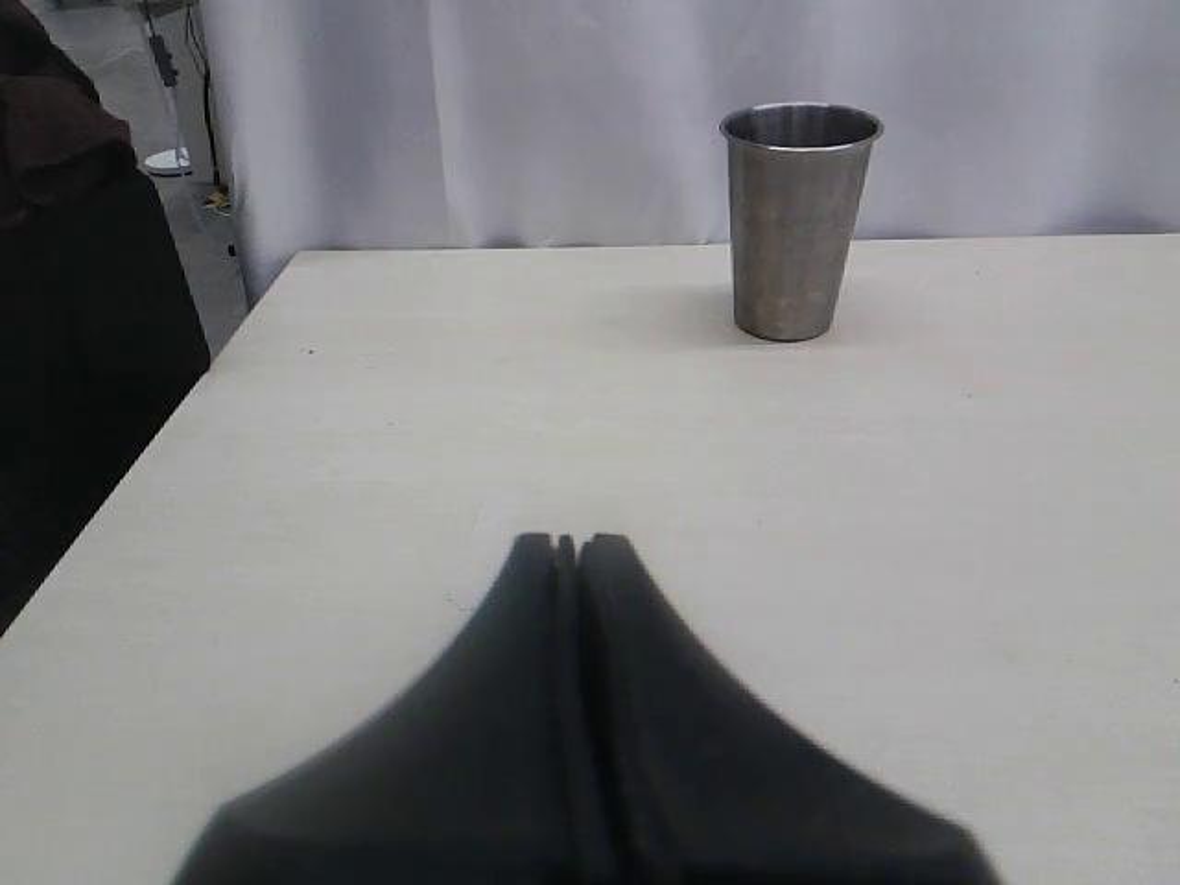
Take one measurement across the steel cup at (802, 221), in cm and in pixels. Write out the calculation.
Real size ≈ 14.1 cm
Edge pixels: (802, 104), (802, 340)
Apparent size = 340 - 104 = 236 px
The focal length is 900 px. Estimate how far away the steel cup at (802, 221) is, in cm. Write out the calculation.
Distance = focal length * real size / apparent size = 900 * 14.1 / 236 = 53.8 cm
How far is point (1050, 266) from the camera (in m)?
0.629
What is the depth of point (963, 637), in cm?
35.1
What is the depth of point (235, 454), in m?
0.476
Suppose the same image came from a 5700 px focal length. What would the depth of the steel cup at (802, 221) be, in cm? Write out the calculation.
Distance = focal length * real size / apparent size = 5700 * 14.1 / 236 = 340.6 cm
